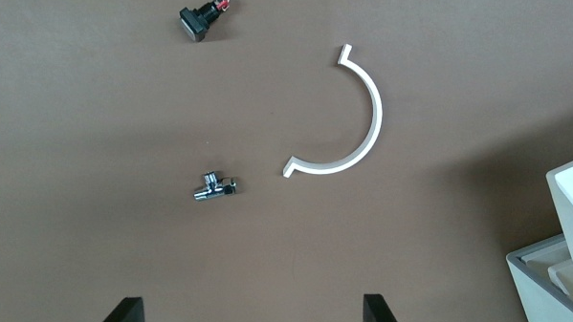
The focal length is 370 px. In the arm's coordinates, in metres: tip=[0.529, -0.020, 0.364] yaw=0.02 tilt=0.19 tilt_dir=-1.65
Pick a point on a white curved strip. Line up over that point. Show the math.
White curved strip: at (294, 164)
Where the gripper would land: (276, 136)
Gap right in the image ≈ 0.023 m
Gap up in the image ≈ -0.037 m
Image right, in the arm's axes = (cos(yaw), sin(yaw)) = (cos(0.02), sin(0.02)) = (1.000, 0.020)
Image up, in the arm's axes = (-sin(yaw), cos(yaw)) = (-0.020, 1.000)
Move = gap right * image right + gap up * image up = 0.023 * (1.000, 0.020) + (-0.037) * (-0.020, 1.000) = (0.024, -0.037) m
New position = tip + move = (0.529, -0.020) + (0.024, -0.037) = (0.553, -0.057) m
Length of the move = sqrt(0.024^2 + (-0.037)^2) = 0.044 m
Already lined up (within 0.02 m)? 0.044 >= 0.02, so no
